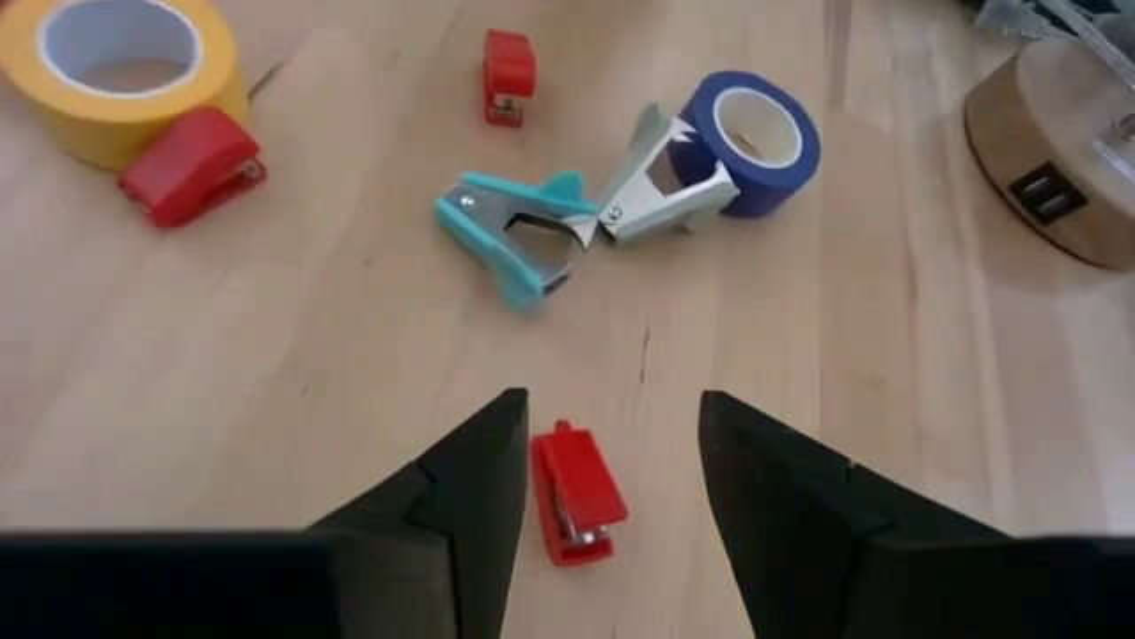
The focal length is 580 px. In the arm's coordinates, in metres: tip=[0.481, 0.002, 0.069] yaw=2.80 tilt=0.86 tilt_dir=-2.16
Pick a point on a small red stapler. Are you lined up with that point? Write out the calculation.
Small red stapler: pixel (580, 494)
Where the gripper would land, going straight down: (541, 478)
Error right in the image ≈ 0.010 m
Error up in the image ≈ -0.005 m
Image right, in the arm's axes = (cos(yaw), sin(yaw)) = (cos(2.80), sin(2.80)) = (-0.942, 0.335)
Image up, in the arm's axes = (-sin(yaw), cos(yaw)) = (-0.335, -0.942)
Move = error right × image right + error up × image up = 0.010 × (-0.942, 0.335) + (-0.005) × (-0.335, -0.942) = (-0.008, 0.008) m
Goal = tip + move = (0.481, 0.002) + (-0.008, 0.008) = (0.473, 0.010) m
Distance to move = √((-0.008)² + 0.008²) = 0.011 m
Lined up (within 0.02 m)? 0.011 < 0.02, so yes
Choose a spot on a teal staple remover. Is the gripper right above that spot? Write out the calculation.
Teal staple remover: pixel (486, 212)
Where the gripper would land, going straight down: (541, 478)
Error right in the image ≈ -0.020 m
Error up in the image ≈ 0.090 m
Image right, in the arm's axes = (cos(yaw), sin(yaw)) = (cos(2.80), sin(2.80)) = (-0.942, 0.335)
Image up, in the arm's axes = (-sin(yaw), cos(yaw)) = (-0.335, -0.942)
Move = error right × image right + error up × image up = -0.020 × (-0.942, 0.335) + 0.090 × (-0.335, -0.942) = (-0.011, -0.091) m
Goal = tip + move = (0.481, 0.002) + (-0.011, -0.091) = (0.470, -0.089) m
Distance to move = √((-0.011)² + (-0.091)²) = 0.092 m
Lined up (within 0.02 m)? 0.092 ≥ 0.02, so no
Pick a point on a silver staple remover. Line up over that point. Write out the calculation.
Silver staple remover: pixel (639, 199)
Where the gripper would land, going straight down: (541, 478)
Error right in the image ≈ 0.036 m
Error up in the image ≈ 0.106 m
Image right, in the arm's axes = (cos(yaw), sin(yaw)) = (cos(2.80), sin(2.80)) = (-0.942, 0.335)
Image up, in the arm's axes = (-sin(yaw), cos(yaw)) = (-0.335, -0.942)
Move = error right × image right + error up × image up = 0.036 × (-0.942, 0.335) + 0.106 × (-0.335, -0.942) = (-0.069, -0.088) m
Goal = tip + move = (0.481, 0.002) + (-0.069, -0.088) = (0.412, -0.086) m
Distance to move = √((-0.069)² + (-0.088)²) = 0.112 m
Already lined up (within 0.02 m)? 0.112 ≥ 0.02, so no
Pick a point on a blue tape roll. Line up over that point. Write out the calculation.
Blue tape roll: pixel (763, 137)
Where the gripper would land, going straight down: (541, 478)
Error right in the image ≈ 0.093 m
Error up in the image ≈ 0.147 m
Image right, in the arm's axes = (cos(yaw), sin(yaw)) = (cos(2.80), sin(2.80)) = (-0.942, 0.335)
Image up, in the arm's axes = (-sin(yaw), cos(yaw)) = (-0.335, -0.942)
Move = error right × image right + error up × image up = 0.093 × (-0.942, 0.335) + 0.147 × (-0.335, -0.942) = (-0.137, -0.107) m
Goal = tip + move = (0.481, 0.002) + (-0.137, -0.107) = (0.344, -0.105) m
Distance to move = √((-0.137)² + (-0.107)²) = 0.174 m
Already lined up (within 0.02 m)? 0.174 ≥ 0.02, so no
